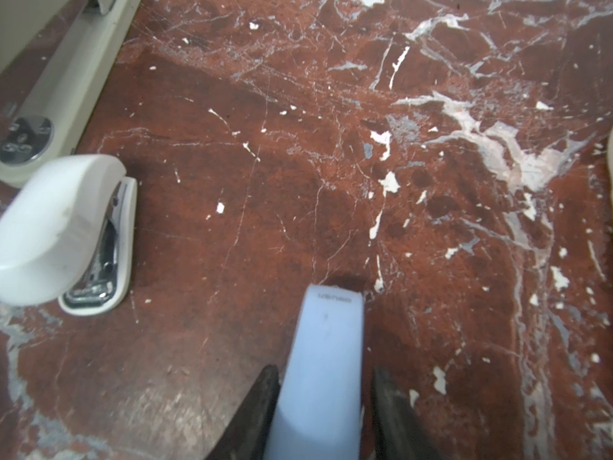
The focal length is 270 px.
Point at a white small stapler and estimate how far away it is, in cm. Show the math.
Pixel: (54, 250)
Edges: (44, 302), (66, 156)
Apparent size = sqrt((66 - 44)^2 + (302 - 156)^2) = 148 px
Actual size ≈ 5.5 cm
Depth = focal length * actual size / apparent size = 270 * 5.5 / 148 = 10.0 cm
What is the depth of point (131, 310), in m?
0.115
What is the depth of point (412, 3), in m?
0.168
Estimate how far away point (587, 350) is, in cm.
10.6
